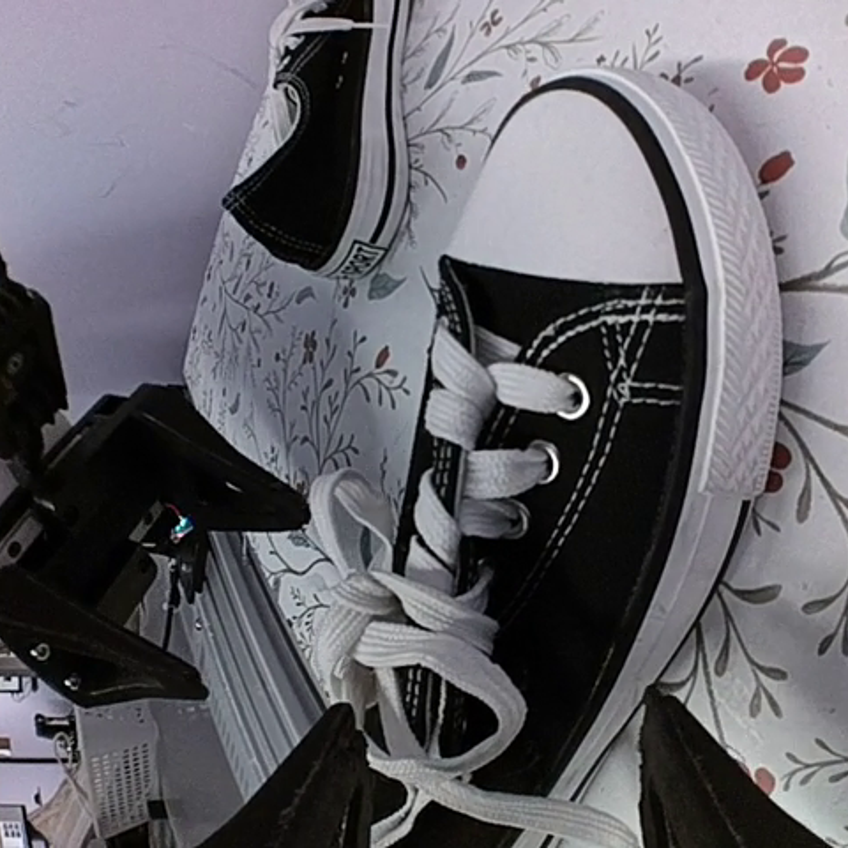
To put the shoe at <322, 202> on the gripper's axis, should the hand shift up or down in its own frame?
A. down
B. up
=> B
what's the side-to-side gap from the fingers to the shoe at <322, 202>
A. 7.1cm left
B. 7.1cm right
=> A
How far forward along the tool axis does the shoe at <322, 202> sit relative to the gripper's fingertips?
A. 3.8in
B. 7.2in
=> B
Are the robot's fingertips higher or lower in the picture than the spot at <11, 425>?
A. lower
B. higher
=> A
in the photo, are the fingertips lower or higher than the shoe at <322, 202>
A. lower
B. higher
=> A
